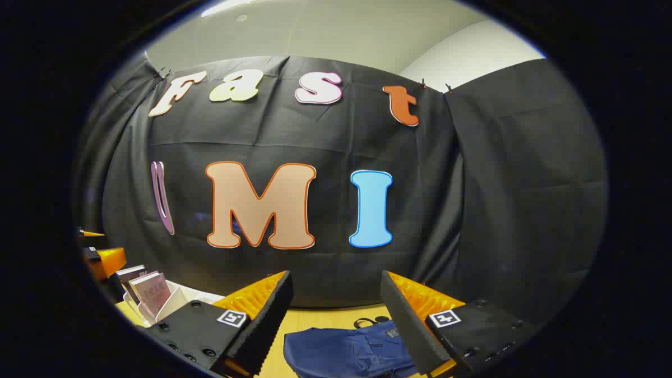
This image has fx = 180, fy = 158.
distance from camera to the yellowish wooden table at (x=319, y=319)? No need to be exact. Estimated at 48 centimetres.
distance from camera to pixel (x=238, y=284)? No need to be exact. Estimated at 51 centimetres.
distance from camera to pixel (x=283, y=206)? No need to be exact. Estimated at 53 centimetres.
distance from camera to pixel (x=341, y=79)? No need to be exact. Estimated at 66 centimetres.
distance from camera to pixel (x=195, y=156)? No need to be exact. Estimated at 49 centimetres.
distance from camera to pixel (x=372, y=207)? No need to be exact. Estimated at 58 centimetres.
